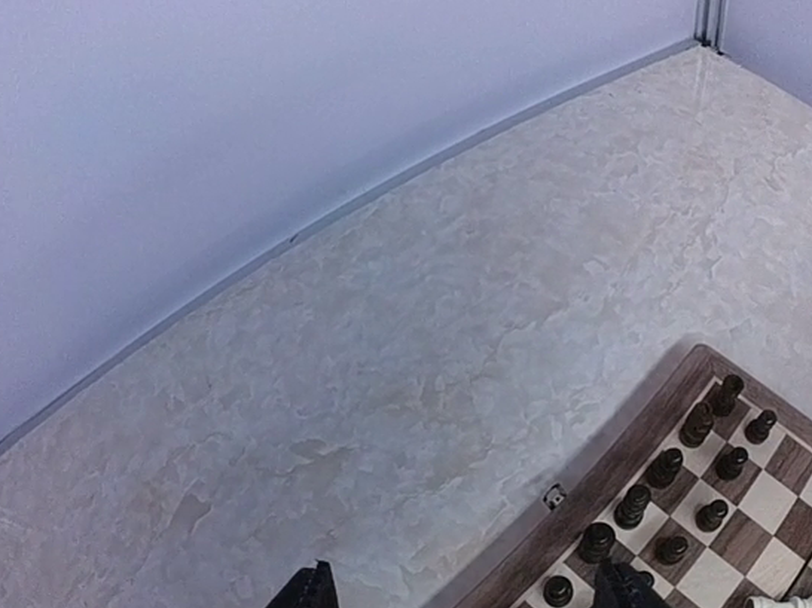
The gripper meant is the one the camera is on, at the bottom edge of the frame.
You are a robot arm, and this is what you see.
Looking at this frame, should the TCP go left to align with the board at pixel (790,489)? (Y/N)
N
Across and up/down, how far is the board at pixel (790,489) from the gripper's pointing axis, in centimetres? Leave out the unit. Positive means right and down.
[20.4, 11.8]
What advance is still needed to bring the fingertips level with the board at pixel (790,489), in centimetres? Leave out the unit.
13.4
